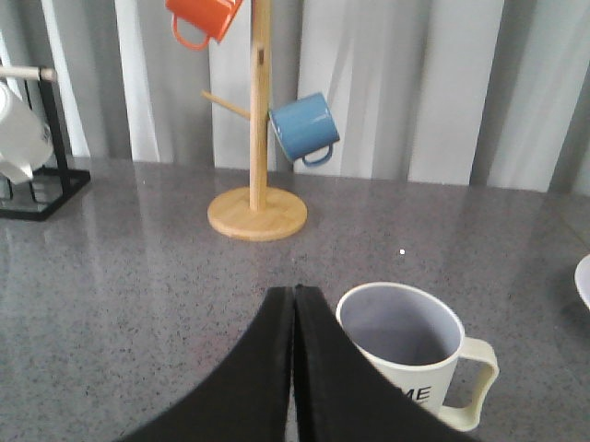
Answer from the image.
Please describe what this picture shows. A white mug stands on a table in front of a wooden stand holding a blue mug and an orange-red mug, with a black rack holding a white item at the left and a dark gripper at the bottom.
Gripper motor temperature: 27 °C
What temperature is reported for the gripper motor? 27 °C
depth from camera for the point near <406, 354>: I'd say 14 inches.
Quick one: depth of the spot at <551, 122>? The depth is 26 inches.
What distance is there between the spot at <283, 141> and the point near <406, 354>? approx 11 inches
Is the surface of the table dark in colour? Yes, it is dark.
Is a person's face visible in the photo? No, none is visible.
